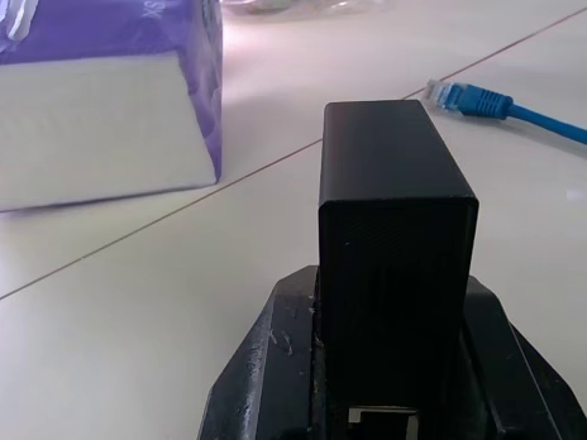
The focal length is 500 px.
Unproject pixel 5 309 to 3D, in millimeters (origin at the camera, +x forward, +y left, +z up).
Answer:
(176, 99, -31)

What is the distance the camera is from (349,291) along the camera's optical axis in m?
0.066

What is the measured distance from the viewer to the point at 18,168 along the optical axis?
20.1 centimetres

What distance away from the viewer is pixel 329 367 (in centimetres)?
7.1

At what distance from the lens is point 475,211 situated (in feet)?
0.202

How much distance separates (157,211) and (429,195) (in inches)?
6.57

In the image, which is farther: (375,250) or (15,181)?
(15,181)

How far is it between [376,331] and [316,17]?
394 millimetres

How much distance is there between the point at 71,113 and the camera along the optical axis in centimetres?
18.9

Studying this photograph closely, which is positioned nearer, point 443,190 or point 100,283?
point 443,190

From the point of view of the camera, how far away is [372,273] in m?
0.065

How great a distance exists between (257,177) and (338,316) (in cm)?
15.9

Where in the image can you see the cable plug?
(458, 95)

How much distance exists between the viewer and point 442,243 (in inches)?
2.45

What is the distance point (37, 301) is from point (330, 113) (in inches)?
5.34

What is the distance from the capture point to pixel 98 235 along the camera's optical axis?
0.204 meters

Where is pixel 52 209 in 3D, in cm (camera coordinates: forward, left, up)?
(22.3, 10.5, 0.4)

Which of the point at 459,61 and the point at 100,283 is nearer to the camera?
the point at 100,283

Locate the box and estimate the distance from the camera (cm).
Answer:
(395, 263), 6.4 cm
